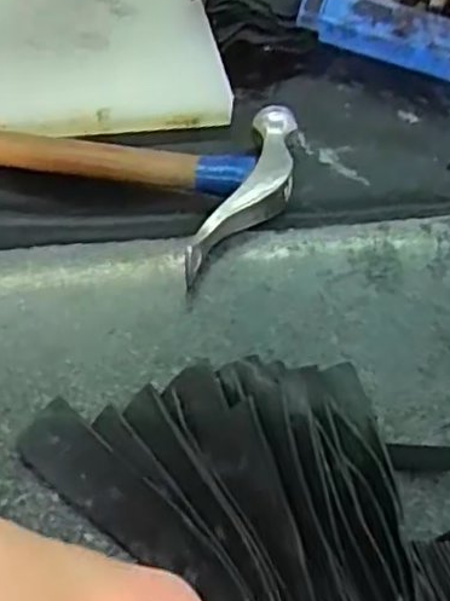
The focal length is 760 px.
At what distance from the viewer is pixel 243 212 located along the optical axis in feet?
1.273

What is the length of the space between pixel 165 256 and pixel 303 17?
0.215m

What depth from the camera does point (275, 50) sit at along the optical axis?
19.62 inches

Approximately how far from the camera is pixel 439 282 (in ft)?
1.254

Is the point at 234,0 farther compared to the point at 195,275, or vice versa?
the point at 234,0

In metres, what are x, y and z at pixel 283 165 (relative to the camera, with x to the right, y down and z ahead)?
(0.031, -0.071, 0.411)

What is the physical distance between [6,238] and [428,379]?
0.220 metres

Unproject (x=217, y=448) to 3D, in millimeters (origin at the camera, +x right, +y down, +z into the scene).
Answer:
(-3, 57, 287)

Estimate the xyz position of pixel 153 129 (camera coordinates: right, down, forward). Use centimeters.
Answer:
(-4.3, -10.0, 46.1)

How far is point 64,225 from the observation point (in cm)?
40.2

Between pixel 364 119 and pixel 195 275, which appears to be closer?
pixel 195 275

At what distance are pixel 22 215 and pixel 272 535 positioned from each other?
8.95 inches

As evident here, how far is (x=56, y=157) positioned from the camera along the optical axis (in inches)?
16.62

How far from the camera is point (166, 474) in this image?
0.286 m

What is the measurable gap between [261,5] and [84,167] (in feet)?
0.533

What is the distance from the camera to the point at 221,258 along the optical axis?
15.08 inches

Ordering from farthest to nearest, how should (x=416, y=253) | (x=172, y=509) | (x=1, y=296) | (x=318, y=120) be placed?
1. (x=318, y=120)
2. (x=416, y=253)
3. (x=1, y=296)
4. (x=172, y=509)

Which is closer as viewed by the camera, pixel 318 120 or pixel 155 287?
pixel 155 287

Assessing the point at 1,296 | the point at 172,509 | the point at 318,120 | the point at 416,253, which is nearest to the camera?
the point at 172,509

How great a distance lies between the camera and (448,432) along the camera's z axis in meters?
0.327

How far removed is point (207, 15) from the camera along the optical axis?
49.8cm

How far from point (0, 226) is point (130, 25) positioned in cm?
17.5

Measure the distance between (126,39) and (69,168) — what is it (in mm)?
115
